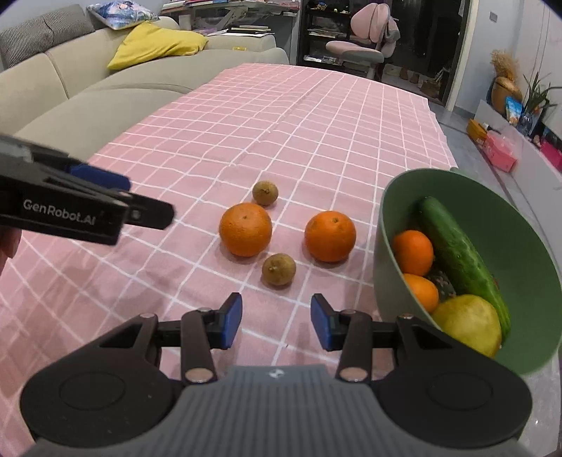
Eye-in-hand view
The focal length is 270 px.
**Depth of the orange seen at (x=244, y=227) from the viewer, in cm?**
22.2 centimeters.

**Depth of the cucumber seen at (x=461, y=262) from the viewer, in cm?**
19.4 centimeters.

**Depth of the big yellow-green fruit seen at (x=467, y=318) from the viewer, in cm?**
14.6 centimeters.

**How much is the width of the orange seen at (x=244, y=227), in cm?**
4.7 centimeters.

